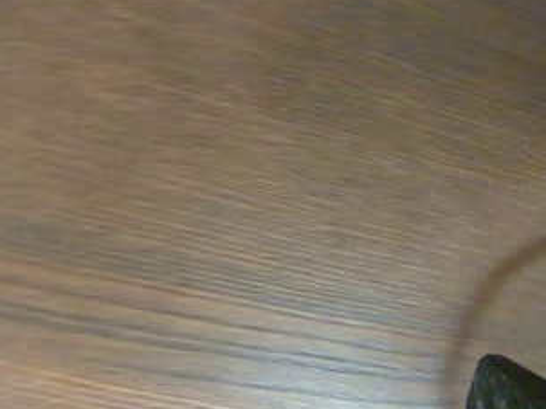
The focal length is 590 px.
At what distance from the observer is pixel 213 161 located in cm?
20.4

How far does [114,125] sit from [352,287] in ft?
0.34

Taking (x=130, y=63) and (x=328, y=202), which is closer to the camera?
(x=130, y=63)

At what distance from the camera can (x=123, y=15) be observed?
190 mm

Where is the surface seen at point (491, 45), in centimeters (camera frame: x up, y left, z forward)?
(6.0, -8.2, 22.9)

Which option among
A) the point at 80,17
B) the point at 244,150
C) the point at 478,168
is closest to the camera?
the point at 80,17

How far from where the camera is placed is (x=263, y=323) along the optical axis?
0.706 feet

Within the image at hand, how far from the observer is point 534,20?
0.23 metres

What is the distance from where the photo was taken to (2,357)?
0.19 metres

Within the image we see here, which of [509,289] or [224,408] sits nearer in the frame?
[224,408]

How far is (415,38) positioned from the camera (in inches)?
8.68

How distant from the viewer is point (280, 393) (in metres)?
0.22

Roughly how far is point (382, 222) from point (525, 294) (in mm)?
68

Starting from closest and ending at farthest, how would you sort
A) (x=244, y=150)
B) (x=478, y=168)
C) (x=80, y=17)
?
(x=80, y=17), (x=244, y=150), (x=478, y=168)

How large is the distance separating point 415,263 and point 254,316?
6.4cm

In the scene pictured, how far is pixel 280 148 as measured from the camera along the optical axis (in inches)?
8.28

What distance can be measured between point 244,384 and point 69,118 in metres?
0.11

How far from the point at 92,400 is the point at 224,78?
0.12 metres

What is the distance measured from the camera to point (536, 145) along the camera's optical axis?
23.9 centimetres

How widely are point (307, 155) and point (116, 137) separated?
0.07 meters

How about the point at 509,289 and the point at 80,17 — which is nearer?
the point at 80,17

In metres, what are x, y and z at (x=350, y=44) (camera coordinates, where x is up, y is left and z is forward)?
(0.058, -0.027, 0.214)

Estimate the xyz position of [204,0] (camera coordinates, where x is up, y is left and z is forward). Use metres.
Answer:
(0.070, 0.024, 0.197)
